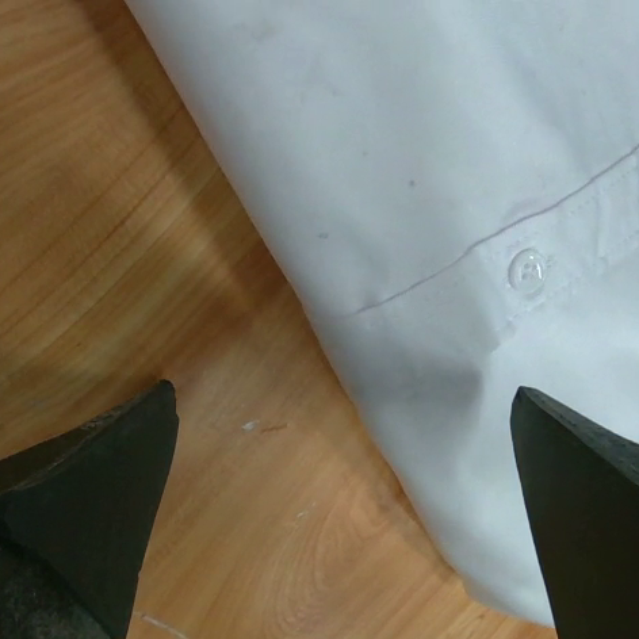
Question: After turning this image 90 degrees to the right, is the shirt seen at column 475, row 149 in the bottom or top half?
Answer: bottom

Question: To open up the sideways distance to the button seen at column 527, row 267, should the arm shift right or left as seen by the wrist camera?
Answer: left

